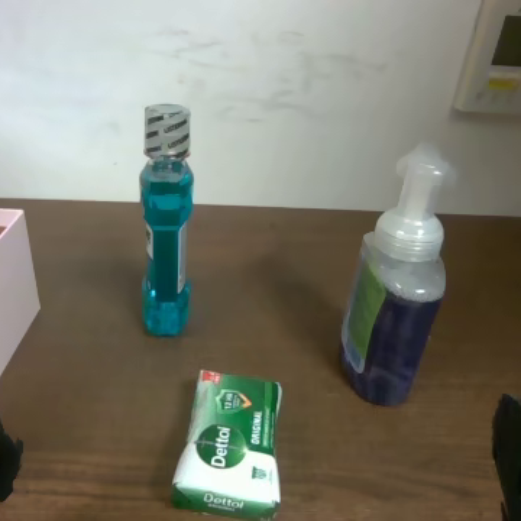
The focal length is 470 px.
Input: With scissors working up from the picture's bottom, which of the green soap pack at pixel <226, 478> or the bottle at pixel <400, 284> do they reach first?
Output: The green soap pack
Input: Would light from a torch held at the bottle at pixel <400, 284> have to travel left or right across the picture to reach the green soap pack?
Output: Left
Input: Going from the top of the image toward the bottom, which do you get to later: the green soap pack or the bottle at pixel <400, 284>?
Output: The green soap pack
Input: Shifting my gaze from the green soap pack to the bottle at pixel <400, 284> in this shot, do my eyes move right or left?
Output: Right
